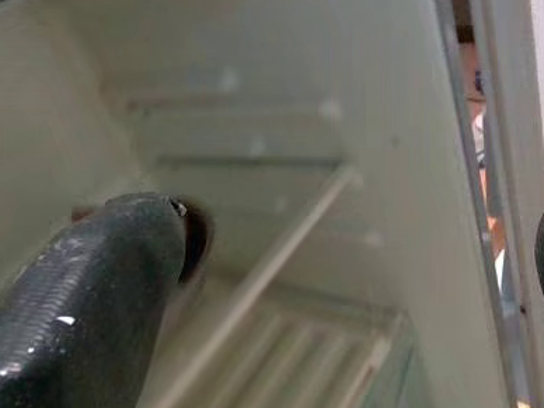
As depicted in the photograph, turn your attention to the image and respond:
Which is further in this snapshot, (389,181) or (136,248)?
(389,181)

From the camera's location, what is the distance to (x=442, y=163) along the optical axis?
0.418 m

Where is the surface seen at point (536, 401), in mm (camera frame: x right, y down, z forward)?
(257, 193, 538)

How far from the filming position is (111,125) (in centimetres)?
57.8

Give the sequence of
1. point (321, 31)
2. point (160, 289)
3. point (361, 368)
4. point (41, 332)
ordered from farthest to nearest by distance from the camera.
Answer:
point (361, 368), point (321, 31), point (160, 289), point (41, 332)

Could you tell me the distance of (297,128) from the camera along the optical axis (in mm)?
463

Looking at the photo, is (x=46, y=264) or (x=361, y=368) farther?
(x=361, y=368)

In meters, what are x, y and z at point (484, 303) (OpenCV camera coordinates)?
(0.189, 0.089, 0.494)

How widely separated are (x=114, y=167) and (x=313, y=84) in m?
0.254

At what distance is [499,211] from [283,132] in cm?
18.3

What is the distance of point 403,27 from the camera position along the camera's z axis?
0.361 m

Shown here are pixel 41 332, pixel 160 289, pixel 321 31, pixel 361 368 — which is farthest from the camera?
pixel 361 368

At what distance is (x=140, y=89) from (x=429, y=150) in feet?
0.892

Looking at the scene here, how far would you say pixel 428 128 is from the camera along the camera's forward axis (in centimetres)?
40.2

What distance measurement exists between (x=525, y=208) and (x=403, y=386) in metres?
0.250

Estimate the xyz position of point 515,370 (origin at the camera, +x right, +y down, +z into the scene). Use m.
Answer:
(0.234, 0.161, 0.533)

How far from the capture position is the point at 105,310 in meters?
0.071

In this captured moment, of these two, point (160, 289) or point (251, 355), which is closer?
point (160, 289)

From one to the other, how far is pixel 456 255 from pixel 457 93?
15.4 centimetres

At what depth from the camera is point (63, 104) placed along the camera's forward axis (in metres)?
0.540

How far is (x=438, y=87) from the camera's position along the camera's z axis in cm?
37.7

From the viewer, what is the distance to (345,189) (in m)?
0.480

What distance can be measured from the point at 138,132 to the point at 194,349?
0.285m
